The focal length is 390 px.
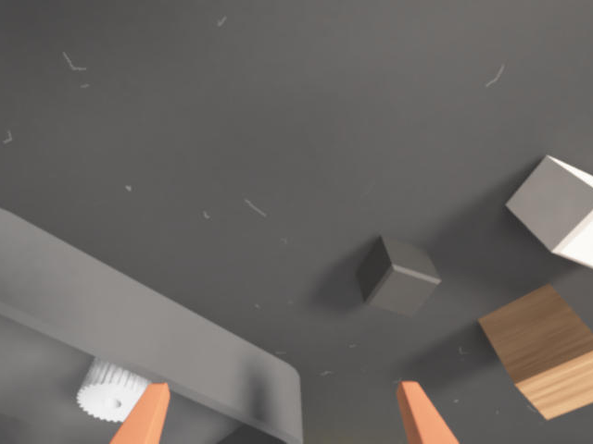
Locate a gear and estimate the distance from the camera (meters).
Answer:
[107, 387], 0.161 meters

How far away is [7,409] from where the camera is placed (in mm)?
199

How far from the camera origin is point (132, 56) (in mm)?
112

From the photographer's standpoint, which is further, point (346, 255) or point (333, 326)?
point (333, 326)

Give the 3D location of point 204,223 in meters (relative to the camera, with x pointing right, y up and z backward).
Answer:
(-0.035, -0.001, -0.144)

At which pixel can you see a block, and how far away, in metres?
(551, 353), 0.148 metres

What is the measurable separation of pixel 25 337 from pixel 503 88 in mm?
213

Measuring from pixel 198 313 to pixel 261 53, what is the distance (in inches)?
4.38

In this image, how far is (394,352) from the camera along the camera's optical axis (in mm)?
188

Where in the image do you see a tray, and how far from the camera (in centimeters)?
(40, 376), 18.5 centimeters

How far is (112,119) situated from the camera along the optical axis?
121 mm

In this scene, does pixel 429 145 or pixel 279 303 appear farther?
pixel 279 303

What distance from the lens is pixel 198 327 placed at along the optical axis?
16.5 centimetres

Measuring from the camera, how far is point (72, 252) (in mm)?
145

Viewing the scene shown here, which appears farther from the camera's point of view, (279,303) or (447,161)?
(279,303)

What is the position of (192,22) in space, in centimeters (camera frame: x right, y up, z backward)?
(-2.9, 5.6, -10.8)

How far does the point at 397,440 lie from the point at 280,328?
0.397 ft

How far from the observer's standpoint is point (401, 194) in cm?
14.0

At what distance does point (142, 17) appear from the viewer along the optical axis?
0.348ft

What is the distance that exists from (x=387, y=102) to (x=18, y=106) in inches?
4.55
